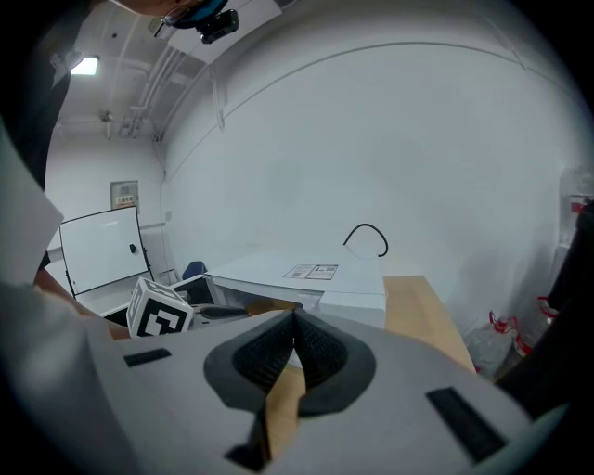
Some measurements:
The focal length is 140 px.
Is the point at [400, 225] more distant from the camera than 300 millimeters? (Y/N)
Y
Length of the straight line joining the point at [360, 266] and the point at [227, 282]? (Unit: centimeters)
29.0 centimeters
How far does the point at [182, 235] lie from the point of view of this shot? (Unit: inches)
58.5 inches
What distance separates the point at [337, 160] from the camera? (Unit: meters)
0.633 meters
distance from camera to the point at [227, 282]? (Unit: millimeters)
300 millimeters
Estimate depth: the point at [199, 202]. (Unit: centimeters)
119.2 centimeters
